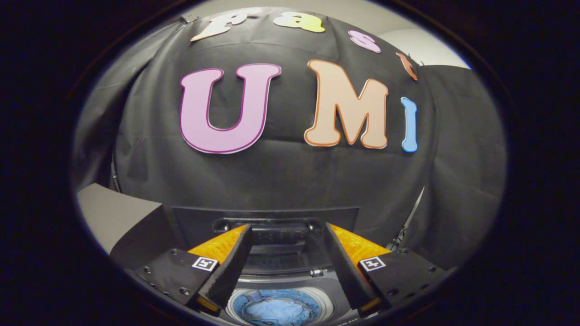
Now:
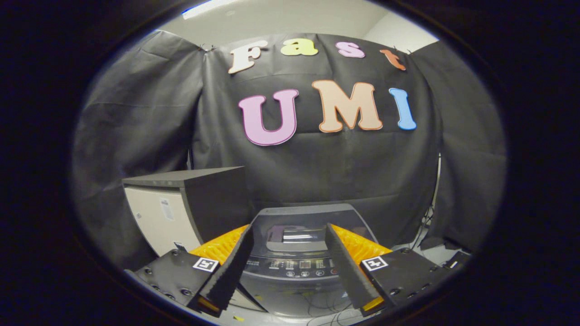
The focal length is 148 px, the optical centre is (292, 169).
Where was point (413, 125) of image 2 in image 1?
[415, 147]
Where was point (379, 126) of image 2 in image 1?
[384, 144]
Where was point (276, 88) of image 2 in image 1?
[247, 60]
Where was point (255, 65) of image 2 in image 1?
[229, 31]
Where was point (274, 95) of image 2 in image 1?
[240, 69]
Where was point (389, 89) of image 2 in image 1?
[402, 98]
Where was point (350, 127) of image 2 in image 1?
[350, 141]
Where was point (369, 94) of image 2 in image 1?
[382, 98]
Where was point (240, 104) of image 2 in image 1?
[184, 80]
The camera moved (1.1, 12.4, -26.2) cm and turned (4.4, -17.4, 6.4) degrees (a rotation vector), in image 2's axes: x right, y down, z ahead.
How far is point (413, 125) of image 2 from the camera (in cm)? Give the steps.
Same point in image 1: (415, 147)
Lens distortion: too large to triangulate
Estimated depth ≈ 59.1 cm
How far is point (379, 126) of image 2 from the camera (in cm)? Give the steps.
Same point in image 1: (384, 144)
Lens distortion: too large to triangulate
Estimated depth ≈ 60.5 cm
